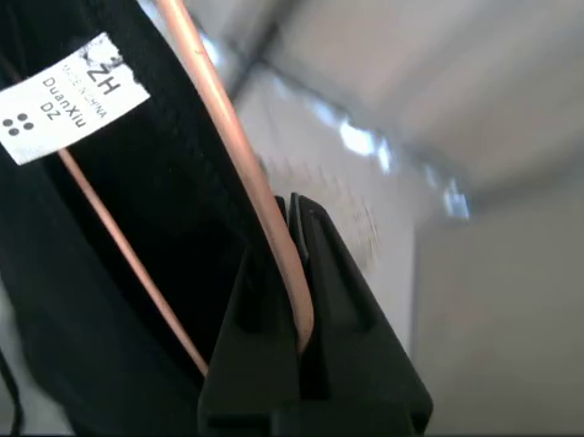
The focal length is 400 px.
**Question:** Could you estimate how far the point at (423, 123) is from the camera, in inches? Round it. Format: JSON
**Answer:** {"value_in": 62}

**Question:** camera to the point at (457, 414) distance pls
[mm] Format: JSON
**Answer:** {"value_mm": 1154}

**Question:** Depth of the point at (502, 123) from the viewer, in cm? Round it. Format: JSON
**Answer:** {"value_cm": 147}

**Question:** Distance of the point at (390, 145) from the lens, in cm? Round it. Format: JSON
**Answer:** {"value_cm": 169}

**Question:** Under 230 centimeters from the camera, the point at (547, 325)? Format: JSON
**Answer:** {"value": true}

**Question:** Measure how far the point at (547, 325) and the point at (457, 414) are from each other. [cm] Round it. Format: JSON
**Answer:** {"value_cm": 34}

